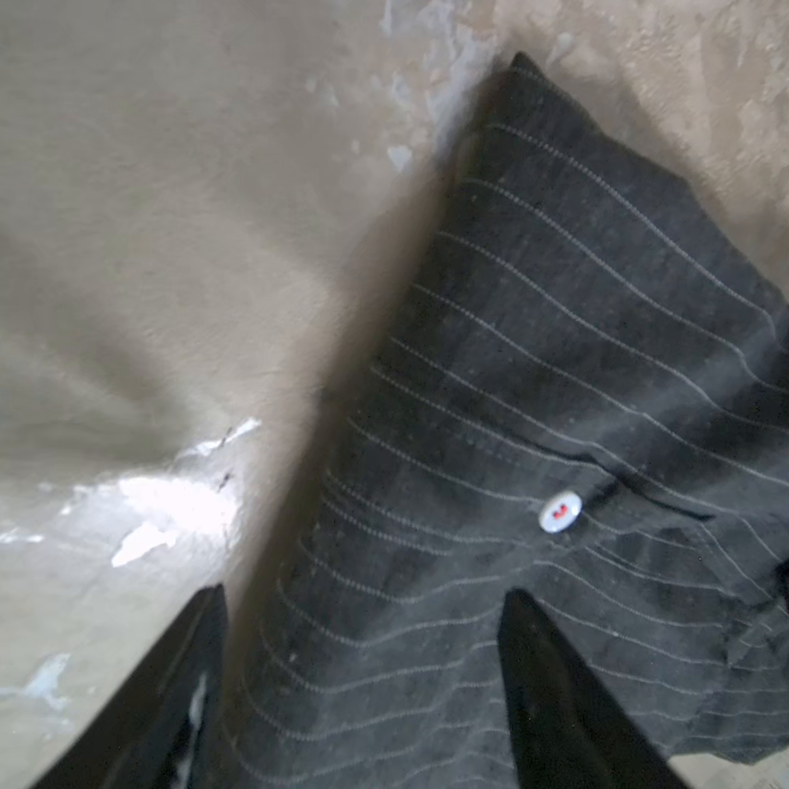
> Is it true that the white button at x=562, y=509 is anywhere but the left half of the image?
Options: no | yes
yes
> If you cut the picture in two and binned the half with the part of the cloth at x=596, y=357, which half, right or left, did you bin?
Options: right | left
right
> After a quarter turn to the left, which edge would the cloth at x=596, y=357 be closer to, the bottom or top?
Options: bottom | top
top
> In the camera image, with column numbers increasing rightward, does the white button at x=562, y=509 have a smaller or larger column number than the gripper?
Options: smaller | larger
larger
